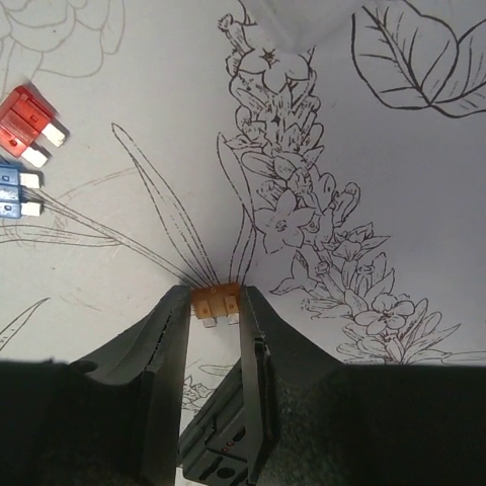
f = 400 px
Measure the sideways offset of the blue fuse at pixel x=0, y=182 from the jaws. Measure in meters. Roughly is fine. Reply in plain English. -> For the fingers to line up with the blue fuse at pixel x=0, y=182, the hand should shift 0.06 m to the left.
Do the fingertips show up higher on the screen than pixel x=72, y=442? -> Yes.
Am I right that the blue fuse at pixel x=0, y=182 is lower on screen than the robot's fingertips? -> No.
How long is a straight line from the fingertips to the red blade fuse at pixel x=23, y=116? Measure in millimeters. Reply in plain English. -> From the fingertips, the distance to the red blade fuse at pixel x=23, y=116 comes to 83 mm.
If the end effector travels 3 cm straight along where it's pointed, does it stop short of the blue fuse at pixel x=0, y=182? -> No
